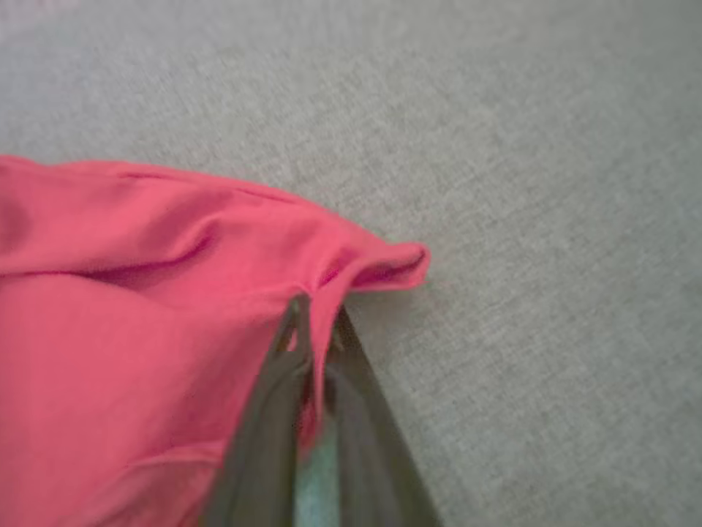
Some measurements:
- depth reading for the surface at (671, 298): 12.3 centimeters
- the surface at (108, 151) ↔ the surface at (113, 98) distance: 2.7 centimeters
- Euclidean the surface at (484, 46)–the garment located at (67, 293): 18.4 centimeters
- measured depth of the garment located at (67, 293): 10.3 centimeters
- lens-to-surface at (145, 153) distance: 13.4 centimeters
